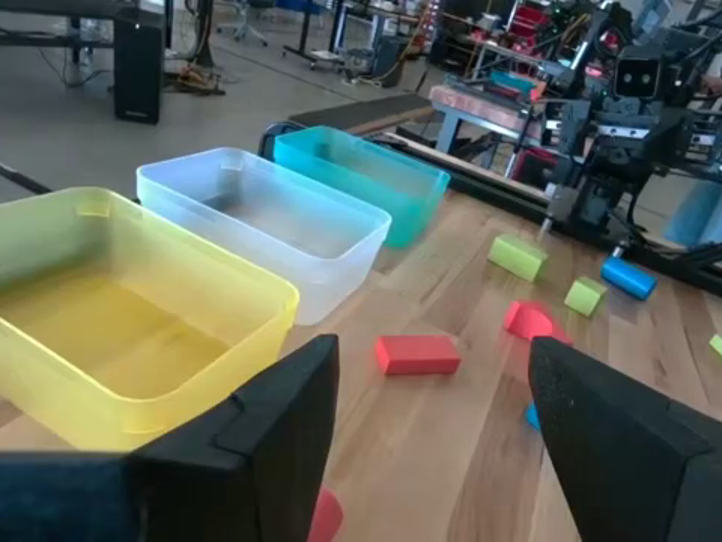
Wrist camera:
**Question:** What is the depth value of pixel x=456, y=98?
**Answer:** Pixel x=456, y=98 is at a depth of 62.7 in.

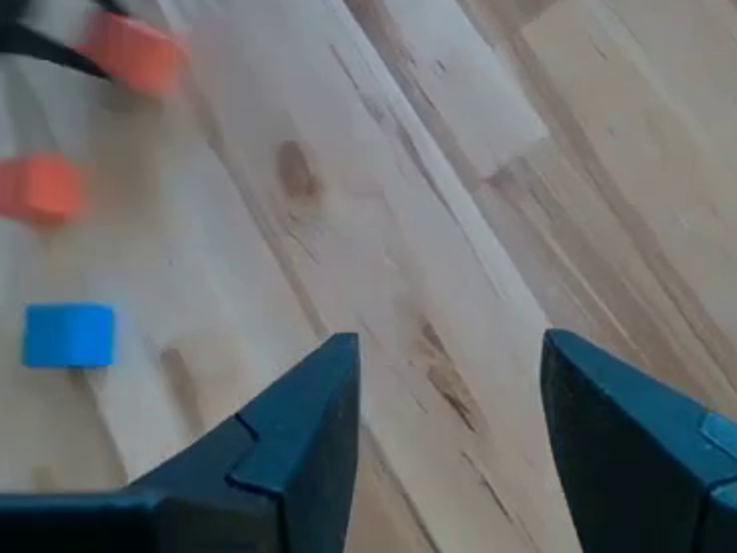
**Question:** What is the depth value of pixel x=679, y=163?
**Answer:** Pixel x=679, y=163 is at a depth of 10.0 in.

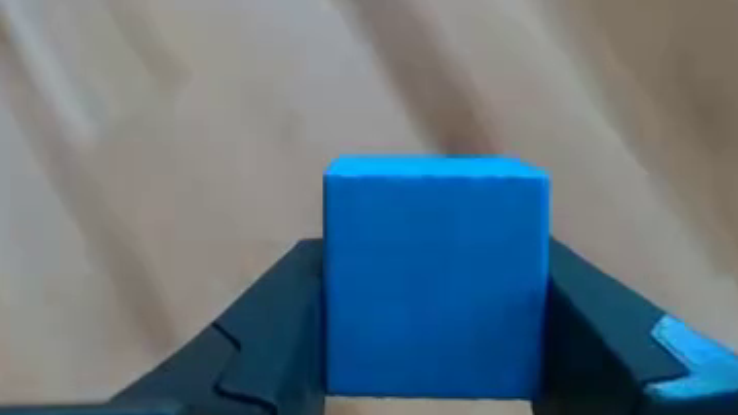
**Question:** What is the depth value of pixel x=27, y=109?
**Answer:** Pixel x=27, y=109 is at a depth of 7.6 in.

